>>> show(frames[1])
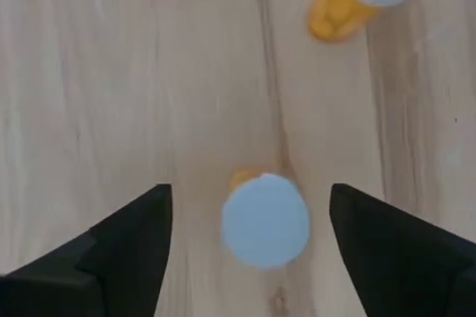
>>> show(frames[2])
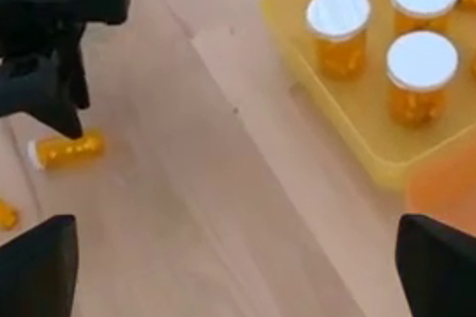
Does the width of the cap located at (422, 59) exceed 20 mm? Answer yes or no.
Yes

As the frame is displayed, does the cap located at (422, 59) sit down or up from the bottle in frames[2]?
up

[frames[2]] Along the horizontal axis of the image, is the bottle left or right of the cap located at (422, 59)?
left

